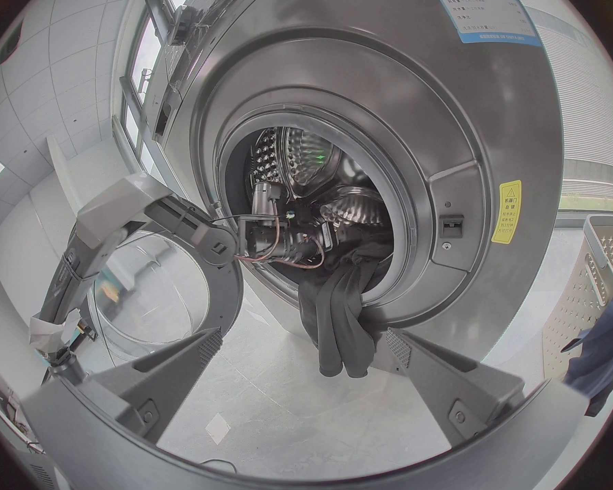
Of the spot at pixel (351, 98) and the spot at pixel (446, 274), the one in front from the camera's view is the spot at pixel (351, 98).
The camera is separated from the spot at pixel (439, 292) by 7.0 inches.
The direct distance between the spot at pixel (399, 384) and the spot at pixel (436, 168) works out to 18.5 inches.
